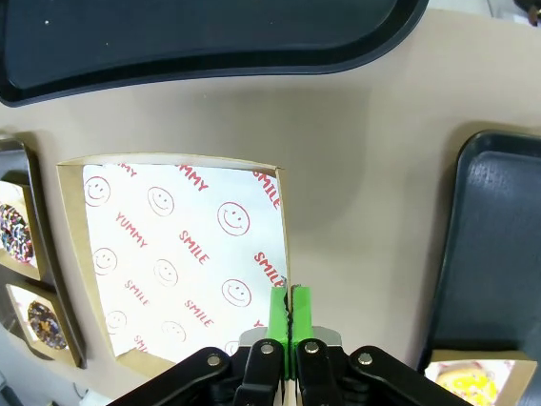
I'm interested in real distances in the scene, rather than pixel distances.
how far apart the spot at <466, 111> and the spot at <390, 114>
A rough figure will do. Looks like 7 cm.
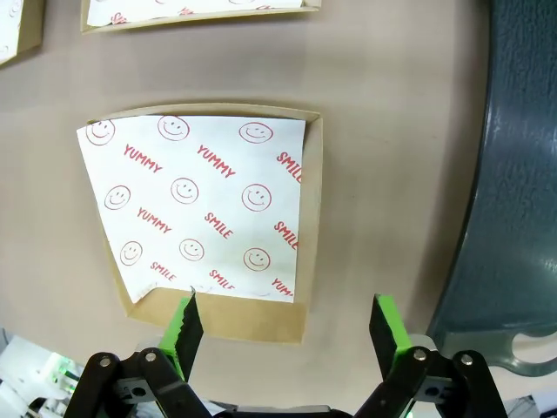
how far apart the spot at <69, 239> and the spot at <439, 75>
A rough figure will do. Looks like 29 cm.
